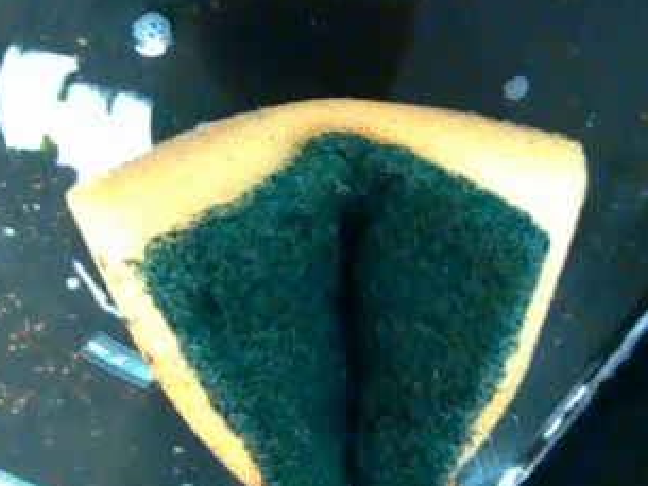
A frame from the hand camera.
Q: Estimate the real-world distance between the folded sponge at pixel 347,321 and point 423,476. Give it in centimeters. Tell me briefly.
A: 1.7 centimetres or so.
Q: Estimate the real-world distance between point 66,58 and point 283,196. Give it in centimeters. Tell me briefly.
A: 7.5 centimetres or so.
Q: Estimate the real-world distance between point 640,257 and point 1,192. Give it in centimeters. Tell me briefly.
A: 13.6 centimetres or so.
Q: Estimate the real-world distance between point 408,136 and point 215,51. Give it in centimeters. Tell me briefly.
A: 6.5 centimetres or so.
